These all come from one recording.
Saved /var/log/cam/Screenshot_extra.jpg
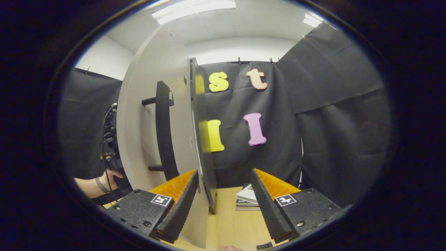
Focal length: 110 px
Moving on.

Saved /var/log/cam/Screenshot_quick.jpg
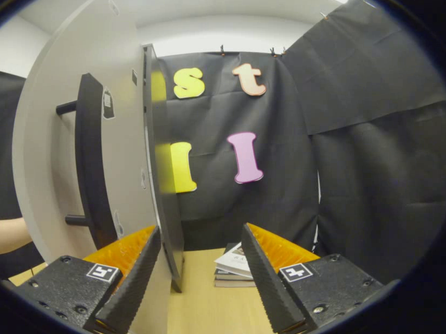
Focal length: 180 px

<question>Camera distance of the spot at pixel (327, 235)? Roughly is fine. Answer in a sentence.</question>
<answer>It's roughly 40 cm from the lens.</answer>
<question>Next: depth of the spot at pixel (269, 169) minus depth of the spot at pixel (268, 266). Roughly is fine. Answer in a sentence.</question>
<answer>It's 34 cm farther away.</answer>
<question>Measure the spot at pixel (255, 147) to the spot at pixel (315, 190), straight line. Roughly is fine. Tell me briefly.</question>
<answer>Somewhere around 22 cm.</answer>
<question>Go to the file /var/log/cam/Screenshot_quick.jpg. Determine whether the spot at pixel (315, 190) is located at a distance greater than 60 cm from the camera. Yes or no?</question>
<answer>No.</answer>
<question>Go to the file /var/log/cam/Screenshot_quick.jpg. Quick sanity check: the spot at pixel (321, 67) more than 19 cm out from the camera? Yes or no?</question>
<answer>Yes.</answer>
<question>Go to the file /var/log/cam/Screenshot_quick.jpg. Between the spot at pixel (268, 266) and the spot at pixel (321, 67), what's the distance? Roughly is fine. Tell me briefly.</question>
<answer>Roughly 50 cm.</answer>
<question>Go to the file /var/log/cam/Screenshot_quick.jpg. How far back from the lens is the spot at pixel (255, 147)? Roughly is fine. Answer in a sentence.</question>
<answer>That's 41 cm.</answer>
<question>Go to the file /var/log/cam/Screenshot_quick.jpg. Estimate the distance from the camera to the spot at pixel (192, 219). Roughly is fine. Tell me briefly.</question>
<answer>About 41 cm.</answer>
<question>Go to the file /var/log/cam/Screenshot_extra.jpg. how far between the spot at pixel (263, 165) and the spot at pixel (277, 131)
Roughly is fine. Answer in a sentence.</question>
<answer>It comes to 16 cm.</answer>
